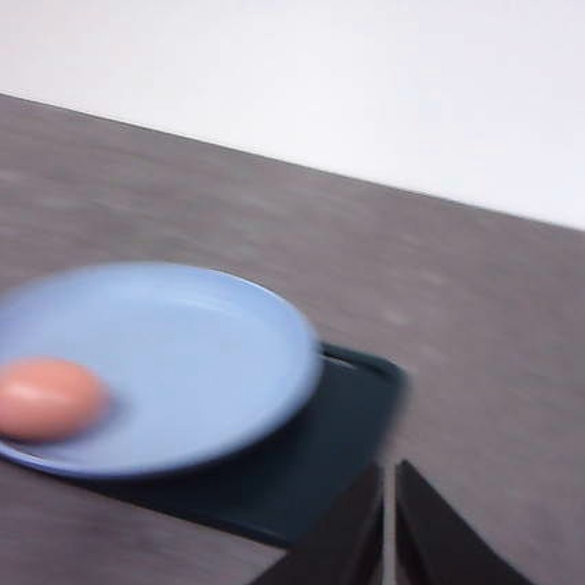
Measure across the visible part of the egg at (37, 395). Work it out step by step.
Physical size: about 4.2 cm
Edge pixels: (35, 359), (41, 440)
Apparent size = sqrt((41 - 35)^2 + (440 - 359)^2) = 81 px
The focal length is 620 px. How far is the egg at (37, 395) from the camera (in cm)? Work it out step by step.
Distance from the camera = focal length * physical size / apparent size = 620 * 4.2 / 81 = 32.1 cm
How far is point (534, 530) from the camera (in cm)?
34.9
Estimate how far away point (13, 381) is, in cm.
31.5
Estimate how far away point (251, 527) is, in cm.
31.3
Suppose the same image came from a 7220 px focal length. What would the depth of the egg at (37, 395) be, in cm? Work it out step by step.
Distance from the camera = focal length * physical size / apparent size = 7220 * 4.2 / 81 = 374.4 cm
